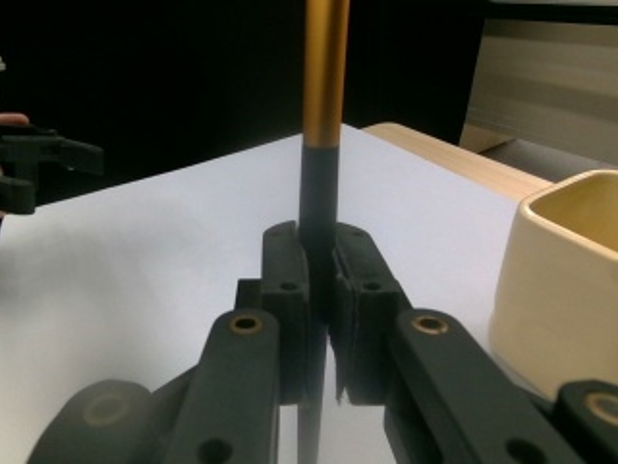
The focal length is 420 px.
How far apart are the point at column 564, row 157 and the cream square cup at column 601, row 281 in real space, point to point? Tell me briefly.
My estimate is 192.9 centimeters.

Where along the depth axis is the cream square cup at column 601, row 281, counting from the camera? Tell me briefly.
That's 19.8 centimeters.

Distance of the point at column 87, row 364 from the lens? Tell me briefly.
29.3 centimeters from the camera.

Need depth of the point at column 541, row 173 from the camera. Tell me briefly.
The depth is 176.6 centimeters.

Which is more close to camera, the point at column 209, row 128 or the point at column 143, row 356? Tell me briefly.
The point at column 143, row 356 is nearer the lens.

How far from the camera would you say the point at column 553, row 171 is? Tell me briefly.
About 177.1 centimeters.

